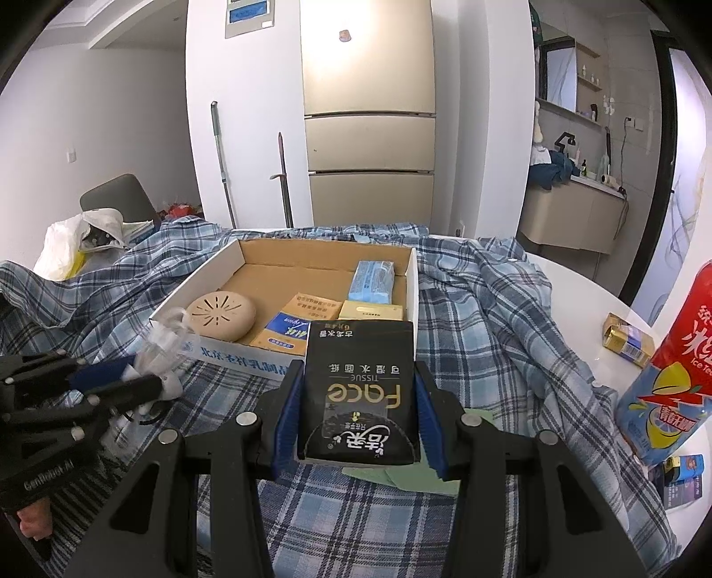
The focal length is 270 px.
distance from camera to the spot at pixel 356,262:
33.4 cm
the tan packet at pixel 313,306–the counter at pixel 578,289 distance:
38.3 cm
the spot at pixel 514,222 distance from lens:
116.5 cm
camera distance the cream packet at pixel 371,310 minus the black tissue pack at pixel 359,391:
14.5 cm
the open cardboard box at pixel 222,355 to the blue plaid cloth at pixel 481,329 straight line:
23.4 cm
